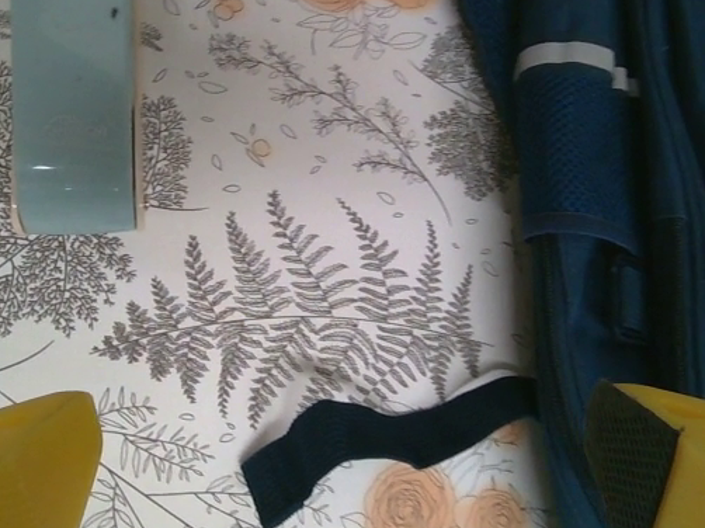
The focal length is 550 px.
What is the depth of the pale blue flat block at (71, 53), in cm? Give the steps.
True span ≈ 3.3 cm
Edge pixels: (12, 55), (131, 53)
Span in the image = √((131 − 12)² + (55 − 53)²) = 119 px
Depth = focal length × true span / span in the image = 550 × 3.3 / 119 = 15.3 cm
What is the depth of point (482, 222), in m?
0.257
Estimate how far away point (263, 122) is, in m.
0.232
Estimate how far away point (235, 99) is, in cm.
23.0
